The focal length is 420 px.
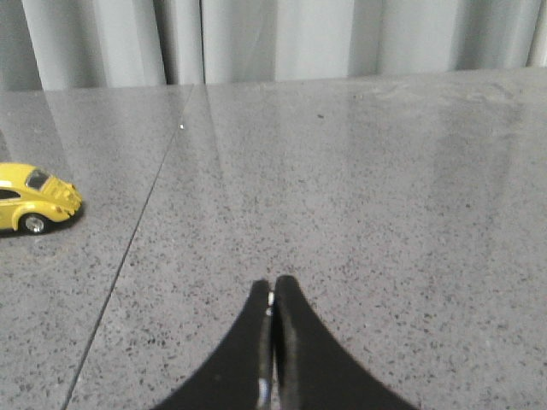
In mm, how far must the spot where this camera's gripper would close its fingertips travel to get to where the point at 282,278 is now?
9

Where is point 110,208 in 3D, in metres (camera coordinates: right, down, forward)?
(-0.122, 0.010, 0.322)

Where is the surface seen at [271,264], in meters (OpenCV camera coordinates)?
(0.000, 0.042, 0.254)

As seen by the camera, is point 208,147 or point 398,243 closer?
point 398,243

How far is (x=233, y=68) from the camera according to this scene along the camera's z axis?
664mm

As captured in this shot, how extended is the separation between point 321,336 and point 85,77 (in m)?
0.701

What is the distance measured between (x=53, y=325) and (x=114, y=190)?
15.3 cm

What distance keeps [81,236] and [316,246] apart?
16.0cm

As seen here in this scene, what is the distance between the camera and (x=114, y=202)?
13.07 inches

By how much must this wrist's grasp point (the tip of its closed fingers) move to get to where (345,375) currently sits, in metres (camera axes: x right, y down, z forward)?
(0.009, -0.003, -0.048)

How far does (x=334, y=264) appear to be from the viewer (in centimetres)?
25.2

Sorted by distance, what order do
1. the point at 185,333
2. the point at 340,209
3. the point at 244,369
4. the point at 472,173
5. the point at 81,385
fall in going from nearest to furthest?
the point at 244,369
the point at 81,385
the point at 185,333
the point at 340,209
the point at 472,173

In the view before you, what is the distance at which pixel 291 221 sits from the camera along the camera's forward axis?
11.64 inches

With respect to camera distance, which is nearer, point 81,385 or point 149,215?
point 81,385

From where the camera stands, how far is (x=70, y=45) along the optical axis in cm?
64.5

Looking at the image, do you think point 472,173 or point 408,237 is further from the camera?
point 472,173

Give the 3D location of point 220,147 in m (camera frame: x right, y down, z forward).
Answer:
(-0.052, -0.049, 0.429)

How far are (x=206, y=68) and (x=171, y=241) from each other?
1.450 feet

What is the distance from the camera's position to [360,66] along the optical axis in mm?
680

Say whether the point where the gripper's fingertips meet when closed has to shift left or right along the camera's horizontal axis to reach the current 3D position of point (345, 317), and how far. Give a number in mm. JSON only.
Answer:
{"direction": "right", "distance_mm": 35}

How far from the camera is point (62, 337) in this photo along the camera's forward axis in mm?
208

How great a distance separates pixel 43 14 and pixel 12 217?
45.1 cm

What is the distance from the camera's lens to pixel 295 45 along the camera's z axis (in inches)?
25.83

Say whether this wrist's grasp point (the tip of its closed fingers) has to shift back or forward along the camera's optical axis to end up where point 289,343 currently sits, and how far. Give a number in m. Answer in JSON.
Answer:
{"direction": "back", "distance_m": 0.036}

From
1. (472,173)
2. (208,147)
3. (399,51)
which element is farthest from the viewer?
(399,51)

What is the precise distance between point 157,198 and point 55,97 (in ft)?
1.275

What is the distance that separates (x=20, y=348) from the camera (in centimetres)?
20.3
